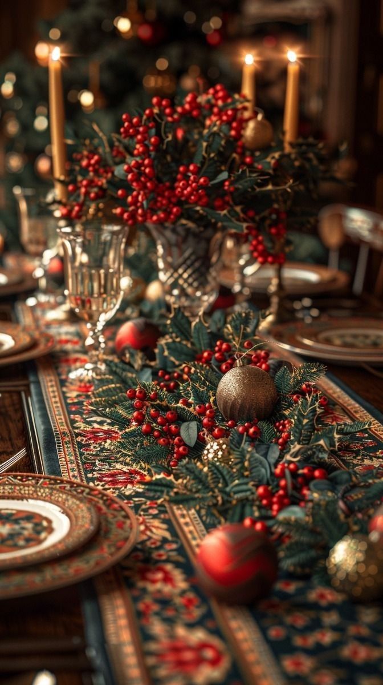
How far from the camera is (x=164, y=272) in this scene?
152cm

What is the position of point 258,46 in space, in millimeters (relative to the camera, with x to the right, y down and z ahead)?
(378, -1669, 4758)

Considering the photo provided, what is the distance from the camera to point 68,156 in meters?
2.29

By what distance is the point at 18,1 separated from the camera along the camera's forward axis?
5.74m

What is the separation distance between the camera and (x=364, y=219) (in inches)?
94.7

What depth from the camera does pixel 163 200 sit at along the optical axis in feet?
4.52

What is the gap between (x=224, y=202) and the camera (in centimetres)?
138

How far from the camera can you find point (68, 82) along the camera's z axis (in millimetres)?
3939

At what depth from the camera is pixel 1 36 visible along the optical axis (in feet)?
19.2

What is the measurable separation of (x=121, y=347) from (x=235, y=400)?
40 cm

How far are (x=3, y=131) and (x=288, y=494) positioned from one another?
4.68 m

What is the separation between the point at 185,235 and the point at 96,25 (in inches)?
106

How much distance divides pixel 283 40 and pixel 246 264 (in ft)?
11.9

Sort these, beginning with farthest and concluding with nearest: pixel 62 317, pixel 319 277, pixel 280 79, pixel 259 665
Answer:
pixel 280 79 → pixel 319 277 → pixel 62 317 → pixel 259 665

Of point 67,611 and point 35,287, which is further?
point 35,287

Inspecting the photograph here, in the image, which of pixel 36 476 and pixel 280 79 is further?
pixel 280 79

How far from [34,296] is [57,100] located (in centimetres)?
47

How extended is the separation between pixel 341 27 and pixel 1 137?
259 cm

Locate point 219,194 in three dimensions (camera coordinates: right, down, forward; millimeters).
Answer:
(46, -244, 1391)

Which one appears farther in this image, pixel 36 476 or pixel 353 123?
pixel 353 123

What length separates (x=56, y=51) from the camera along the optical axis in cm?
158

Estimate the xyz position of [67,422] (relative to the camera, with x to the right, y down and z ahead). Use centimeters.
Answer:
(-17, 11, 112)

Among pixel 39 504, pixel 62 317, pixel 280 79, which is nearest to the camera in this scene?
pixel 39 504
